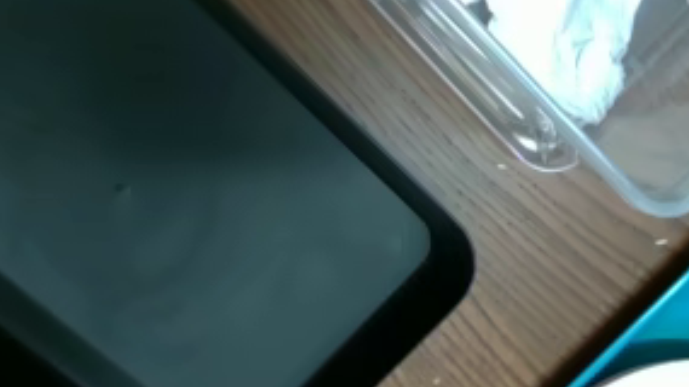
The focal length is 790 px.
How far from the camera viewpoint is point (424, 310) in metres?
0.373

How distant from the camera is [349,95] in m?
0.355

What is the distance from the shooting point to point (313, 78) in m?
0.351

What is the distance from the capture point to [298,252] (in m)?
0.364

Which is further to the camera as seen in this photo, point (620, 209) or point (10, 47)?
point (620, 209)

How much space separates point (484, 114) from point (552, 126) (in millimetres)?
34

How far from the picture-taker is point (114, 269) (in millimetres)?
357

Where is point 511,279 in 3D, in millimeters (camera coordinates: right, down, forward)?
(81, 42, 380)

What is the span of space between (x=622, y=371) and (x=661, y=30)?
0.554 ft

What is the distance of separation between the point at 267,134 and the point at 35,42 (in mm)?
103

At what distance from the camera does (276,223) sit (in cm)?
36.1

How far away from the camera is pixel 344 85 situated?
1.159 ft

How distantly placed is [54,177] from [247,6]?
11.2 cm

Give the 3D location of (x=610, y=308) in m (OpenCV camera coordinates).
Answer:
(0.134, 0.058, 0.389)

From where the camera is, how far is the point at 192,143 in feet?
1.148

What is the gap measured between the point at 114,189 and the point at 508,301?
19.3 cm

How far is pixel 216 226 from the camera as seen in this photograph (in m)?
0.358

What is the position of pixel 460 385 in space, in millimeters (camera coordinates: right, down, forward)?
(58, 96, 387)

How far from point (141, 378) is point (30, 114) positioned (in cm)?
12.9

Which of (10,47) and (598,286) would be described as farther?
(598,286)

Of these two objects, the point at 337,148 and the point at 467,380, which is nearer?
the point at 337,148
